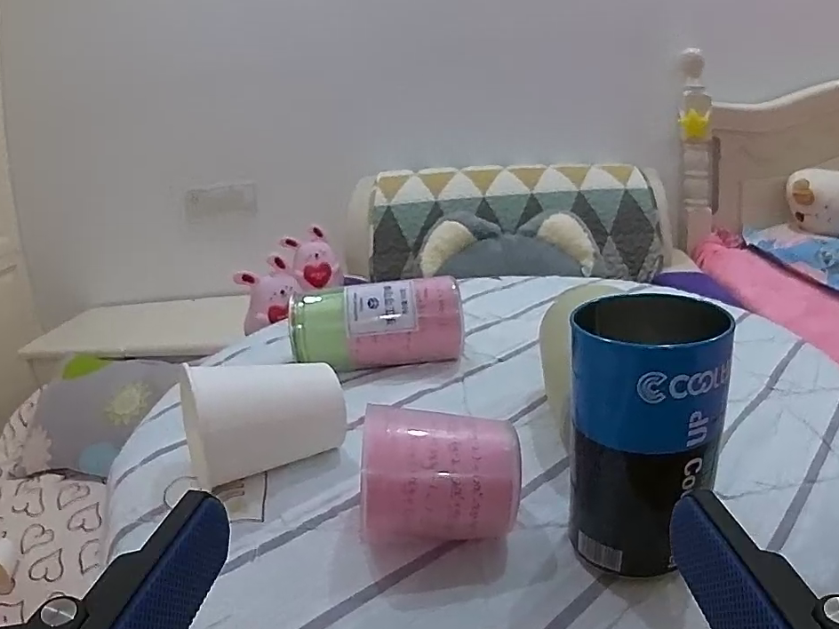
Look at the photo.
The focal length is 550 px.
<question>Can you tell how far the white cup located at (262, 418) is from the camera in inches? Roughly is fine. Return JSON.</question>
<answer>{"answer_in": 11}</answer>
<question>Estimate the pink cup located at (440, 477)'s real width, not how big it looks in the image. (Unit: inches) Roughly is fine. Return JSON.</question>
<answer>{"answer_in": 3}</answer>
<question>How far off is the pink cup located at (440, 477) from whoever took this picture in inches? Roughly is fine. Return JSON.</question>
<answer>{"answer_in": 9}</answer>
